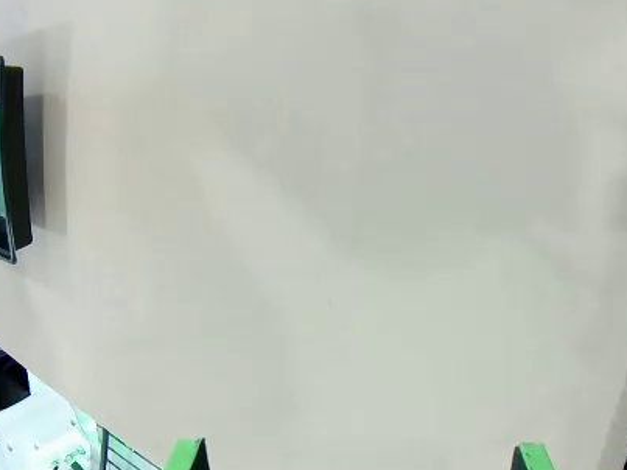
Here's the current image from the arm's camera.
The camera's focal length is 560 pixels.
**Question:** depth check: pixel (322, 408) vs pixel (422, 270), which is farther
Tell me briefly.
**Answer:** It would be pixel (322, 408).

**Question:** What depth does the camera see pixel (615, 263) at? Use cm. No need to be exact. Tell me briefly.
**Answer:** 22 cm or so.

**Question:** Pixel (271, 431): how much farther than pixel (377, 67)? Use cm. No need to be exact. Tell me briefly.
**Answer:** Just about 8 cm.

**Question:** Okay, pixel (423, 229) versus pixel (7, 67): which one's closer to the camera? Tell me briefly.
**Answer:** Pixel (423, 229), by the look of it.

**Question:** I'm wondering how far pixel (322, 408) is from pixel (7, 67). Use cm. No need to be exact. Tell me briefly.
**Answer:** That's roughly 40 cm.

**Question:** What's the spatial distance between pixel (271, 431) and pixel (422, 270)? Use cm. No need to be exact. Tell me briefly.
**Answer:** Somewhere around 17 cm.

